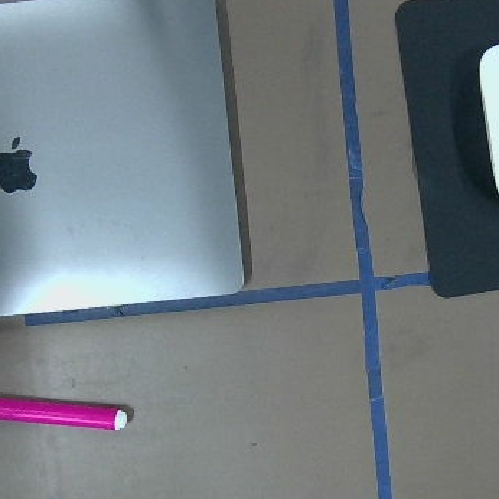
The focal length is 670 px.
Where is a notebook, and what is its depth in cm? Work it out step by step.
Pixel: (48, 245)
Opposite edges: (12, 3), (42, 313)
Size in pixels = √((42 - 12)² + (313 - 3)²) = 311 px
Real size ≈ 21.4 cm
Distance from the camera = focal length · real size / size in pixels = 670 · 21.4 / 311 = 46.1 cm
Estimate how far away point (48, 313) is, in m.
0.486
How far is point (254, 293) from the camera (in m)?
0.484
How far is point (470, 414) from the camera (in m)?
0.494
